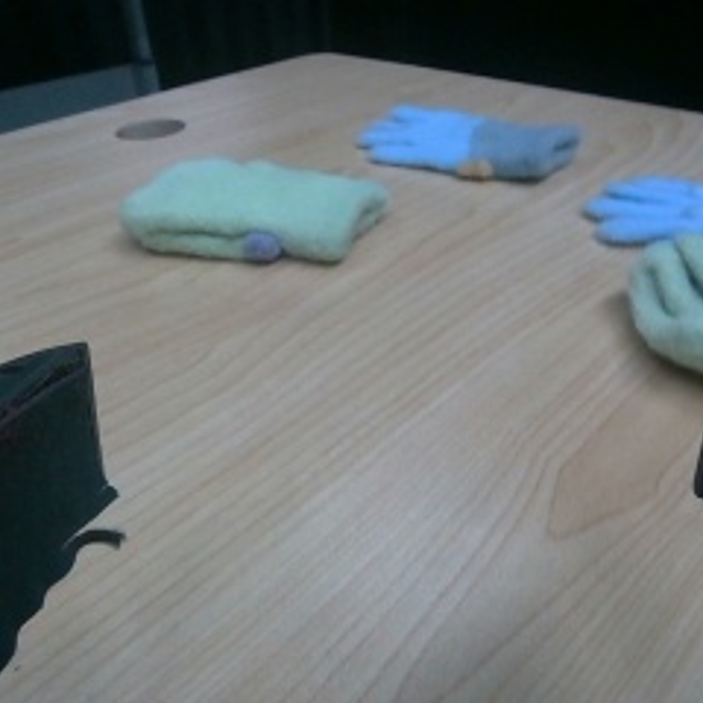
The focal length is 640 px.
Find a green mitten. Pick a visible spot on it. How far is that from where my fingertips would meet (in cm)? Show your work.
Where the fingertips would meet: at (393, 394), depth ≈ 11.4 cm
Green mitten: at (253, 215), depth ≈ 27.8 cm
Ahead = object depth − fingertip depth = 27.8 − 11.4 = 16.4 cm
Right of the fingertips ≈ -4.7 cm
Down from the fingertips ≈ -6.7 cm
Total distance = √(ahead² + right² + down²) = √(16.4² + (-4.7)² + (-6.7)²) = 18.3 cm
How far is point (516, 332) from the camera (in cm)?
23.0
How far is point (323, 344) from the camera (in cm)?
22.9
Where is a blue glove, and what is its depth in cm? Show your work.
Location: (473, 142)
Edges: (365, 129), (568, 159)
Size in pixels = √((568 − 365)² + (159 − 129)²) = 205 px
Real size ≈ 12.7 cm
Distance from the camera = focal length × real size ÷ size in pixels = 640 × 12.7 ÷ 205 = 39.6 cm
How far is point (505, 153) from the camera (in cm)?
34.3
